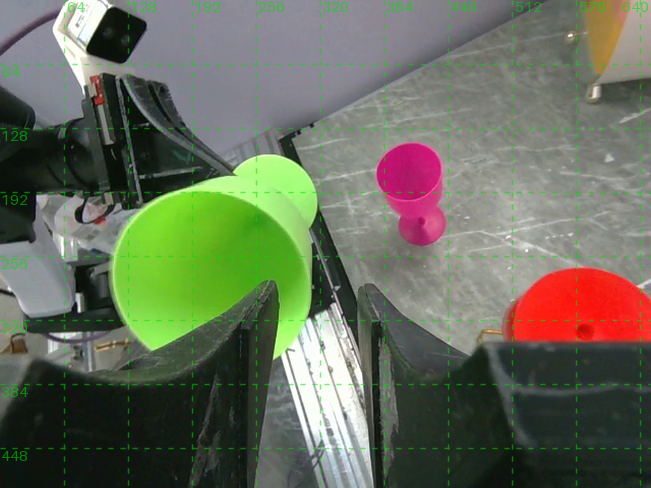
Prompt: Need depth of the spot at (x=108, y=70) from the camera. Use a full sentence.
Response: The spot at (x=108, y=70) has a depth from the camera of 30.3 centimeters.

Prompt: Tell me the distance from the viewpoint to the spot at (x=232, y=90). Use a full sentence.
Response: In camera coordinates, the spot at (x=232, y=90) has a depth of 70.1 centimeters.

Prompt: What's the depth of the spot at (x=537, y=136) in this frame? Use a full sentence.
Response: The distance between the lens and the spot at (x=537, y=136) is 63.7 centimeters.

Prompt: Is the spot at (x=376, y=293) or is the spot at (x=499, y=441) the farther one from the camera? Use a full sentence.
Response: Measured from the camera, the farther of the spot at (x=376, y=293) and the spot at (x=499, y=441) is the spot at (x=376, y=293).

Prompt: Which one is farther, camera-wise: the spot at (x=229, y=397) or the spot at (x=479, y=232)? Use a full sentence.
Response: For the spot at (x=229, y=397) versus the spot at (x=479, y=232), the deeper object is the spot at (x=479, y=232).

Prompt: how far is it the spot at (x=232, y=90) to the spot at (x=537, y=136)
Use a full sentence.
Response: distance from the spot at (x=232, y=90) to the spot at (x=537, y=136) is roughly 51.8 centimeters

